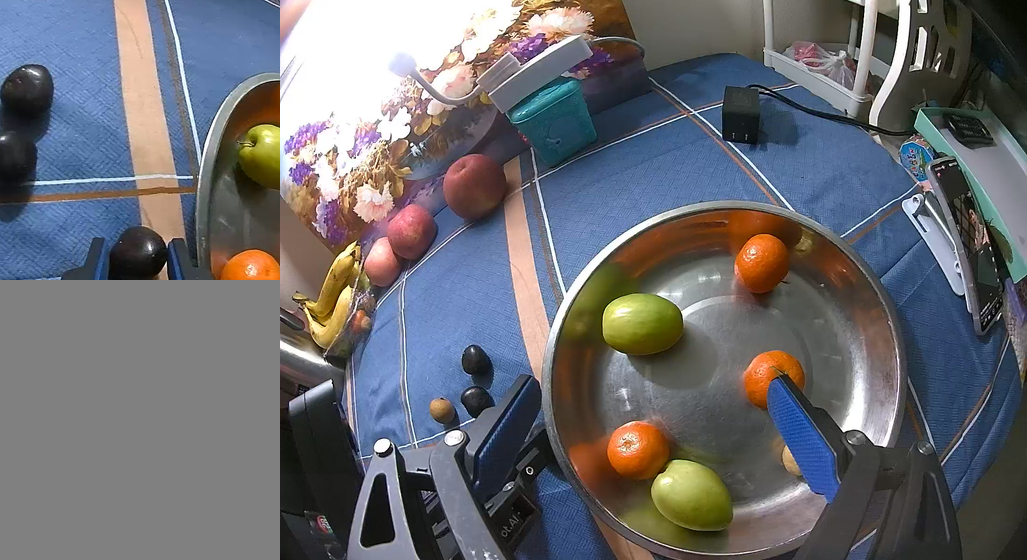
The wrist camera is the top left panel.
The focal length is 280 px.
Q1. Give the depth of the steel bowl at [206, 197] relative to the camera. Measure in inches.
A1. The camera is 4.9in from the steel bowl at [206, 197].

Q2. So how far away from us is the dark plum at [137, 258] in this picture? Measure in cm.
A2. Approximately 11.4cm.

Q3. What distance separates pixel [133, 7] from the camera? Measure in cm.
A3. Estimated at 19.5cm.

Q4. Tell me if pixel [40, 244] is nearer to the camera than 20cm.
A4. yes

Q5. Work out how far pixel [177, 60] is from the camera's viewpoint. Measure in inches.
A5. 7.6in or so.

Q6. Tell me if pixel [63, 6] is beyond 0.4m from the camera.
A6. no

